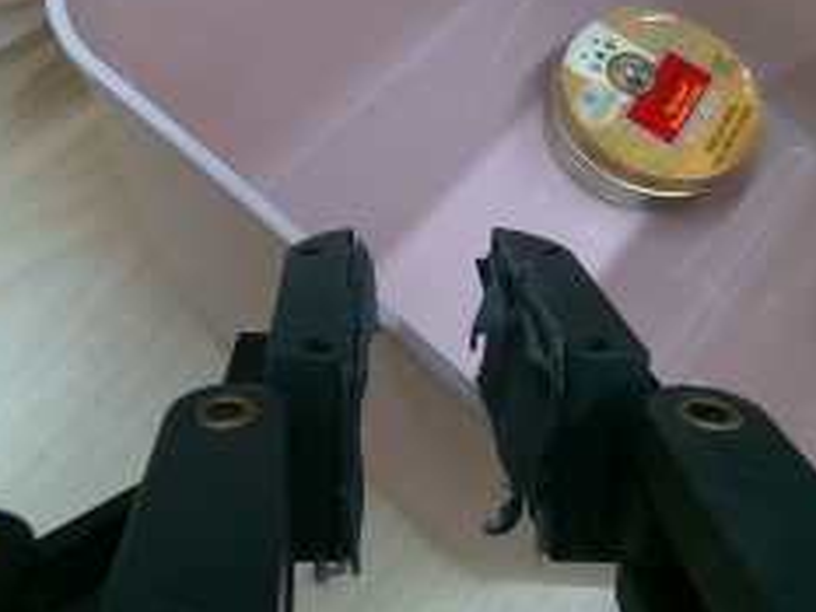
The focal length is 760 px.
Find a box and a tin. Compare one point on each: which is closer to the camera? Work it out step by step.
Box: at (197, 169), depth ≈ 10.1 cm
Tin: at (649, 103), depth ≈ 25.5 cm
Comparison: 10.1 < 25.5
Closer: box
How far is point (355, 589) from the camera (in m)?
0.21
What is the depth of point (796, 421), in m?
0.24
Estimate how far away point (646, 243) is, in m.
0.26
